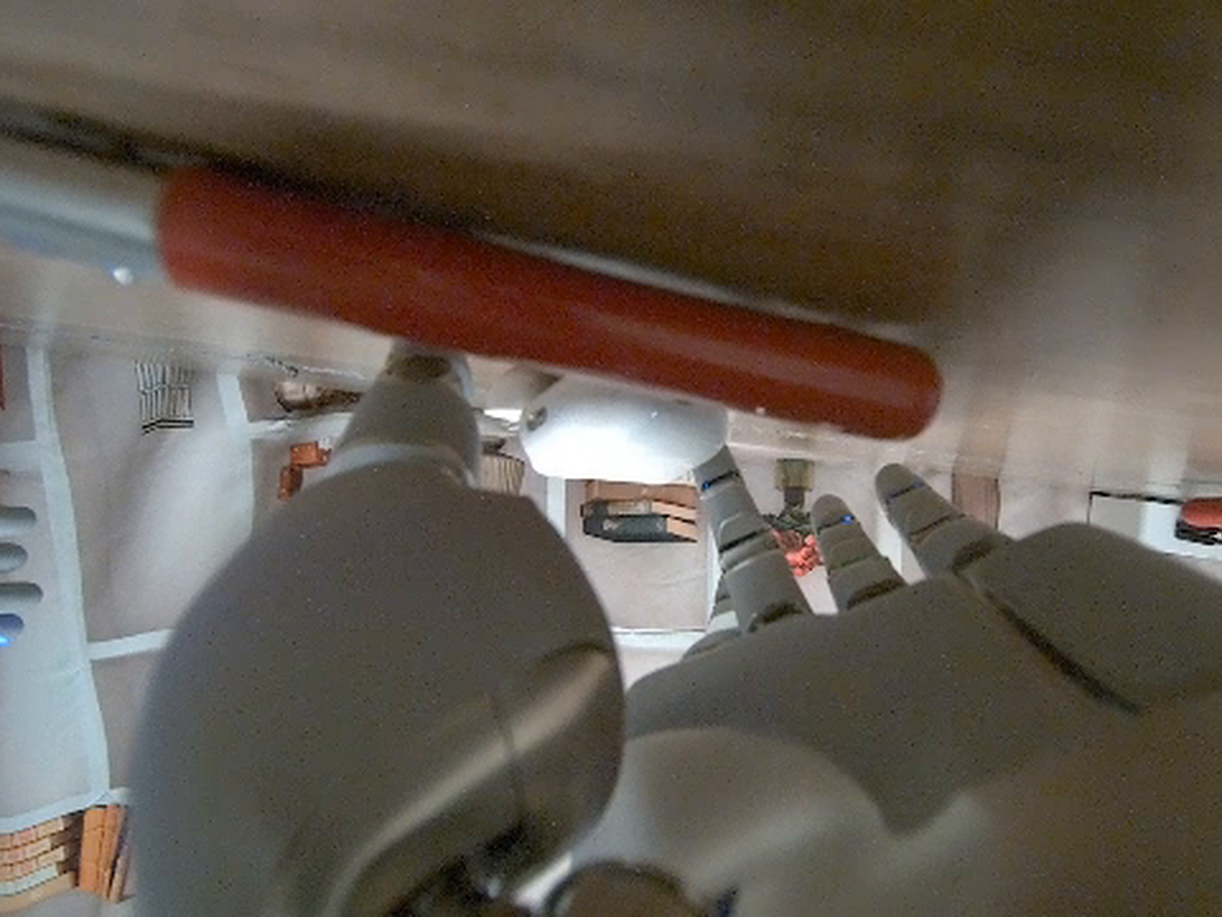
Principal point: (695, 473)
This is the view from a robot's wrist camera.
(1) Find the orange-red handle in the camera frame (x forward, y left, z up) and report its coordinates in metres.
Solution: 0.059, 0.017, 0.016
